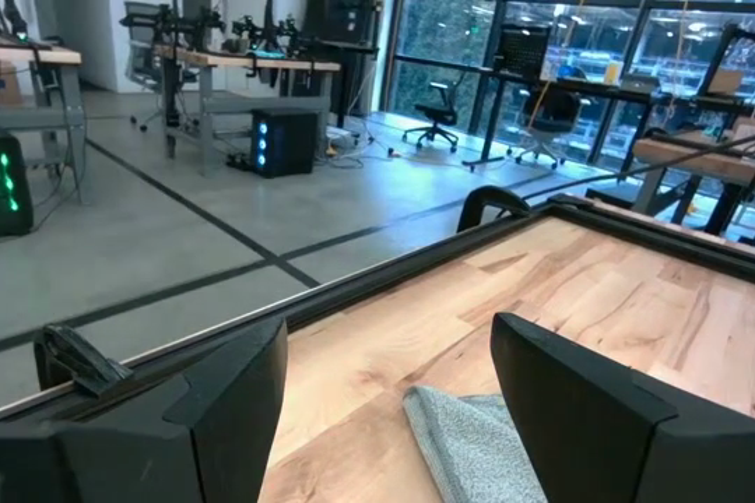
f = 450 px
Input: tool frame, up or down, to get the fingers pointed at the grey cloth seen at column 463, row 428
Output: Down.
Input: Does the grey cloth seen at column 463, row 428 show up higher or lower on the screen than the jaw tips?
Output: Lower.
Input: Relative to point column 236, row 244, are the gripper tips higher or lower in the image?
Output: Lower.
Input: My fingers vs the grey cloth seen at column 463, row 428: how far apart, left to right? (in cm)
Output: 6.2 cm right.
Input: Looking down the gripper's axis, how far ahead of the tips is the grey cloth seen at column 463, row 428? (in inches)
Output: About 5.1 in.
